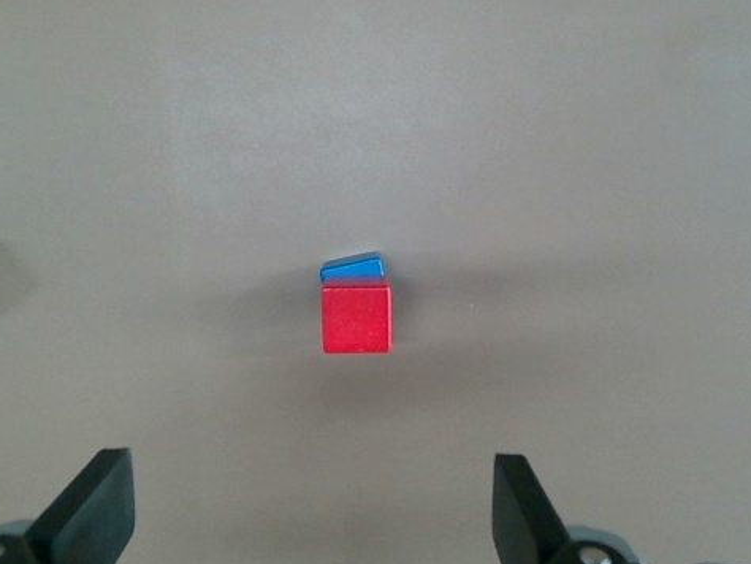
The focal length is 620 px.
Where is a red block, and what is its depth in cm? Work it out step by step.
Position in the image: (357, 303)
Endpoints: (356, 279), (356, 352)
Apparent size = 352 - 279 = 73 px
Real size ≈ 5.3 cm
Depth = focal length · real size / apparent size = 620 · 5.3 / 73 = 45.0 cm
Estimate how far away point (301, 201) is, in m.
0.530
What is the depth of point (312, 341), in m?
0.543
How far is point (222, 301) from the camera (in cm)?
53.9
